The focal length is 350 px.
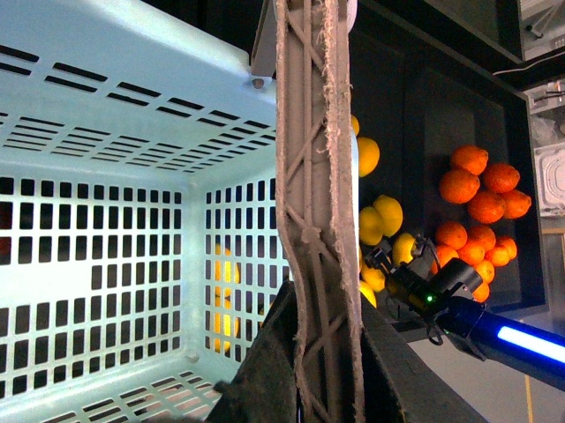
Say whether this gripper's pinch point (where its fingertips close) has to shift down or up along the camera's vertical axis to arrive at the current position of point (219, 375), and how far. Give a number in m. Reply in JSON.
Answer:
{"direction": "down", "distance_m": 0.134}

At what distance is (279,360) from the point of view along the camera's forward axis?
0.07 meters

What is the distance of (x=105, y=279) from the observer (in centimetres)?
32.5

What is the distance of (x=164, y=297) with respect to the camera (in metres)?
0.36

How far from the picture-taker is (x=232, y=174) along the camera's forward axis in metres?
0.34

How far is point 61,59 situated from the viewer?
0.513 ft

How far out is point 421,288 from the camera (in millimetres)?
526

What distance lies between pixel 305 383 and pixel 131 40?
0.494 feet

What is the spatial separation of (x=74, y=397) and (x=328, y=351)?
315 millimetres

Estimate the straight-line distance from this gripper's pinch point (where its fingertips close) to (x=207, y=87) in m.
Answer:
0.14

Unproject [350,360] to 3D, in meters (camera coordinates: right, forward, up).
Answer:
(0.014, 0.072, -0.030)

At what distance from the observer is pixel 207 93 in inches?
7.68

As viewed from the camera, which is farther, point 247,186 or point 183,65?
point 247,186

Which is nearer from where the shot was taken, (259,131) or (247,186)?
(259,131)

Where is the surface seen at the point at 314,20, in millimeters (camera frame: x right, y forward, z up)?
(7, 79, 44)

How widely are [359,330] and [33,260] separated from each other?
31.1 cm

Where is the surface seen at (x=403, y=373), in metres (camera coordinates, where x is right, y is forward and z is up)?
(0.022, 0.063, -0.029)

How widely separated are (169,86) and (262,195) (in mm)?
147

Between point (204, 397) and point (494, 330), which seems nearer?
point (204, 397)

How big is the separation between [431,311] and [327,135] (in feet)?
1.61

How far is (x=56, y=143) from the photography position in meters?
0.26

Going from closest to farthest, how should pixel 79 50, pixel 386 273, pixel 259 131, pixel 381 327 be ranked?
pixel 381 327
pixel 79 50
pixel 259 131
pixel 386 273

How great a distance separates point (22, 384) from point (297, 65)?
1.110ft

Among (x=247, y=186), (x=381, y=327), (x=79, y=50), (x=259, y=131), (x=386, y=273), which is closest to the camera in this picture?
(x=381, y=327)

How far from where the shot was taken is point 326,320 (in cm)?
7.2

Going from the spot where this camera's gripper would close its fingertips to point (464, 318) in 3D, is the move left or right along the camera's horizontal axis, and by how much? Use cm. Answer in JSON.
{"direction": "right", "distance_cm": 22.9}

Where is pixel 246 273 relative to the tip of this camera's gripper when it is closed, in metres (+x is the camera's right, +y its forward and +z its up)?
(-0.046, 0.265, -0.039)
